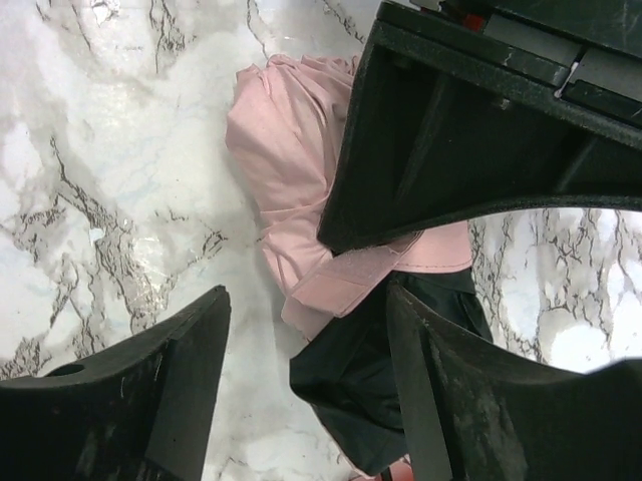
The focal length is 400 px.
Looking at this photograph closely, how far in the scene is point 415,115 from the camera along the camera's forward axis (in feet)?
0.368

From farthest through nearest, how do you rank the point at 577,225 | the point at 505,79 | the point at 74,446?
1. the point at 577,225
2. the point at 505,79
3. the point at 74,446

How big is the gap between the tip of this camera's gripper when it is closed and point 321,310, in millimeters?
18

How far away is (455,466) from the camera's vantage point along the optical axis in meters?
0.066

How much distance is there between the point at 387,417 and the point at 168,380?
11.0 cm

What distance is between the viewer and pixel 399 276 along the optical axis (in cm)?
15.4

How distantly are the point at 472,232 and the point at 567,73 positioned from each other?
12.9 cm

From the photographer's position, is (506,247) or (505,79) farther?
(506,247)

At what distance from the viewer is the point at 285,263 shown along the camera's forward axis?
0.164m

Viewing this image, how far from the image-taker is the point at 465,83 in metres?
0.101

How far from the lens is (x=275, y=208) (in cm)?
16.2

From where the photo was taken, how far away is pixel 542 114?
10.0 centimetres

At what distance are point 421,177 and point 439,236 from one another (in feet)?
0.134

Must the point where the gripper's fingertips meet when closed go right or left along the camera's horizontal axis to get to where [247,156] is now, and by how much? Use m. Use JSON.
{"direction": "left", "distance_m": 0.024}

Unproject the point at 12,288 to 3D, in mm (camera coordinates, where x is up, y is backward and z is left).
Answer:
(-20, -172, 137)

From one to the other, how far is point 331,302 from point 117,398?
106mm

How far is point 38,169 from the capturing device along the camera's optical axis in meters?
0.166

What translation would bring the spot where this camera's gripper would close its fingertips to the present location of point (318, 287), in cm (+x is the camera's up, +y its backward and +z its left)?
(0.2, -1.1, -0.4)

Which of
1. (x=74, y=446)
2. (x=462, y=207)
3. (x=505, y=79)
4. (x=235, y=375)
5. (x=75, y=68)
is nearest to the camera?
(x=74, y=446)

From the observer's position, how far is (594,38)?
0.088 m

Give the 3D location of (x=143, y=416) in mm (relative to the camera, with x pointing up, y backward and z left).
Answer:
(-30, -67, 31)

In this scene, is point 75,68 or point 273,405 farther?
point 273,405

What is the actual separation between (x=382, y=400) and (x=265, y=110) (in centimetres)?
12.2

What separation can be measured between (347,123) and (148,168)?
101 millimetres

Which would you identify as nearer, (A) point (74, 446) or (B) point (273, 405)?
(A) point (74, 446)

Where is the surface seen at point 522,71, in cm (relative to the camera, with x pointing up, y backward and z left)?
(4.0, -9.0, -4.6)

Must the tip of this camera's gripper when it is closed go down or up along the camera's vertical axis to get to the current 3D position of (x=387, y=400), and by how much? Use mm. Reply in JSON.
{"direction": "down", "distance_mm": 44}
